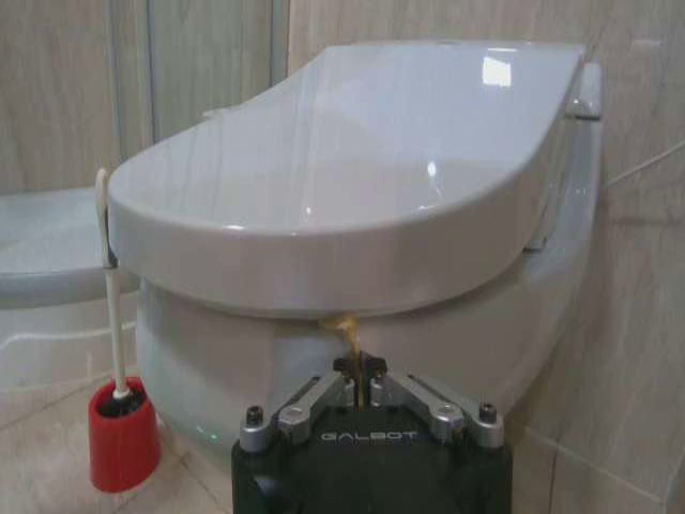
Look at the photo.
**Question:** In this photo, does the spot at (285, 63) lie less than 80 cm from the point the shot was taken from? Answer yes or no.
**Answer:** No

**Question:** How far from the camera would you say the spot at (667, 462) is? Answer in a sentence.
**Answer:** The depth of the spot at (667, 462) is 57 cm.

**Question:** From the spot at (585, 235), how far is the spot at (202, 477)? Answer in a sentence.
**Answer:** distance from the spot at (585, 235) to the spot at (202, 477) is roughly 63 cm

**Question:** What's the depth of the spot at (202, 477) in this frame? Answer in a sentence.
**Answer:** The spot at (202, 477) lies at roughly 55 cm from the camera.

**Question:** From where the camera sits, does the spot at (585, 235) lie nearer than the spot at (560, 399)? Answer yes or no.
**Answer:** Yes

**Question:** Along the viewing direction, how far away is the spot at (124, 428)? Answer in a sentence.
**Answer:** The spot at (124, 428) has a depth from the camera of 52 cm.

